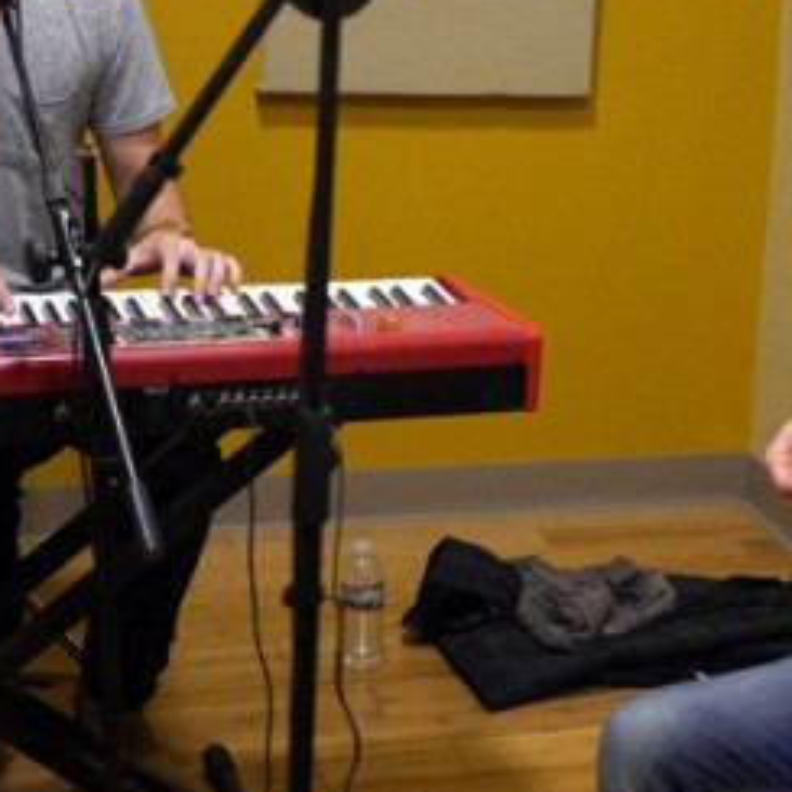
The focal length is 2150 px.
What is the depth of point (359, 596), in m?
3.83
